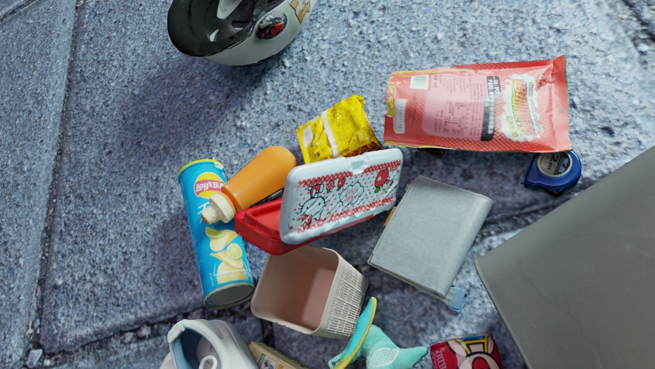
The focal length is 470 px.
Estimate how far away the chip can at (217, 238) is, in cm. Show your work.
Edge pixels: (201, 159), (232, 306)
True size parallel to the image plane ≈ 21.4 cm
Apparent size = sqrt((232 - 201)^2 + (306 - 159)^2) = 150 px
Distance = focal length * true size / apparent size = 470 * 21.4 / 150 = 67.1 cm
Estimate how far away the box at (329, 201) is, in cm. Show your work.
Edge pixels: (235, 232), (402, 165)
True size parallel to the image plane ≈ 20.4 cm
Apparent size = sqrt((402 - 235)^2 + (232 - 165)^2) = 180 px
Distance = focal length * true size / apparent size = 470 * 20.4 / 180 = 53.3 cm
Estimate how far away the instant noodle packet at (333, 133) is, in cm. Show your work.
Edge pixels: (299, 145), (369, 122)
True size parallel to the image plane ≈ 10.1 cm
Apparent size = sqrt((369 - 299)^2 + (145 - 122)^2) = 74 px
Distance = focal length * true size / apparent size = 470 * 10.1 / 74 = 64.1 cm
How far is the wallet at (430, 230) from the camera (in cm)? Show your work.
Edge pixels: (455, 187), (405, 282)
True size parallel to the image plane ≈ 12.6 cm
Apparent size = sqrt((455 - 405)^2 + (282 - 187)^2) = 107 px
Distance = focal length * true size / apparent size = 470 * 12.6 / 107 = 55.3 cm
